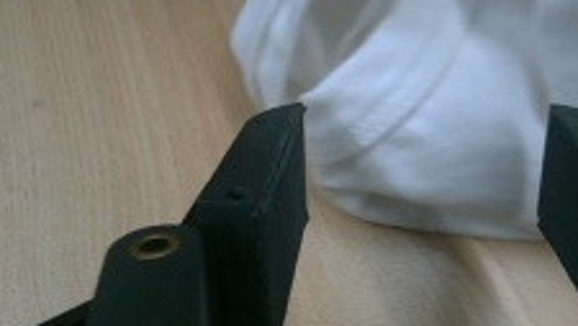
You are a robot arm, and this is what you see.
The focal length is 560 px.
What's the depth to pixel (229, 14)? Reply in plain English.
Roughly 0.164 m from the viewpoint.
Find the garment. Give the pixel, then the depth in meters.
(437, 175), 0.108 m
